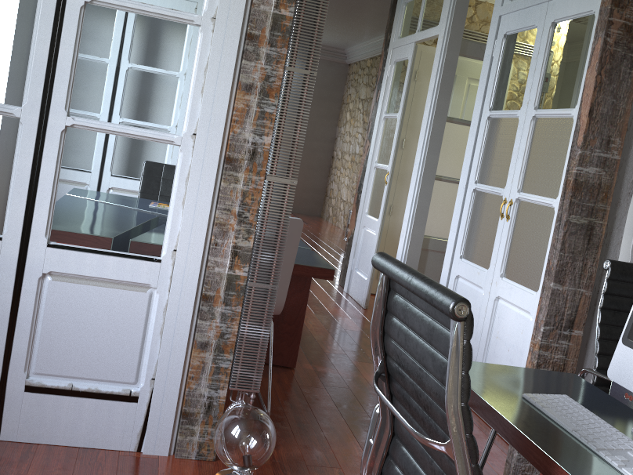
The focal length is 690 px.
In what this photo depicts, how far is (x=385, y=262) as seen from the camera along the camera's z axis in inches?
58.4

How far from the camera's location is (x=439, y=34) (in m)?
4.92

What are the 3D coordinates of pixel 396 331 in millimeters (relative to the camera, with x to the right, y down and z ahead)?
(169, 200, 1502)

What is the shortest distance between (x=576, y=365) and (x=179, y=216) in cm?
166

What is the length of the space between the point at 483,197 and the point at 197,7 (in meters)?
2.20

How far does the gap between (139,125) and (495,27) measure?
2.52 metres

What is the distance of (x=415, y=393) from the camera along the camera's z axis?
144 cm

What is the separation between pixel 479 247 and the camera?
398 centimetres

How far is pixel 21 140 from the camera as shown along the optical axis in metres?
2.33

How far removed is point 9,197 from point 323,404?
181 cm

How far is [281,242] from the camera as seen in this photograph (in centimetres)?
256

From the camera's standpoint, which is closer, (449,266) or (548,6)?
(548,6)

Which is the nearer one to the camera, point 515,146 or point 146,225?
point 146,225

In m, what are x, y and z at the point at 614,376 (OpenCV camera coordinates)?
(0.71, 0.33, 1.70)

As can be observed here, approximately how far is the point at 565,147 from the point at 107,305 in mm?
2181

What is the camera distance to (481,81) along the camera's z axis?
4.18 m

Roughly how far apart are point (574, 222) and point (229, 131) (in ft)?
4.49

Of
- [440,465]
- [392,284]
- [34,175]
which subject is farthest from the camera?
[34,175]

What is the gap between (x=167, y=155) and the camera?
246 centimetres

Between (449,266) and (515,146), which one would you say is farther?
(449,266)

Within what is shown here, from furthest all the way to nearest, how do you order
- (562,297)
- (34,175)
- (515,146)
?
(515,146) → (562,297) → (34,175)

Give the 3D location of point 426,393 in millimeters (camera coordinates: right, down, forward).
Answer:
(213, 301, 1379)

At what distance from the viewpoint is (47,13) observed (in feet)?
7.49
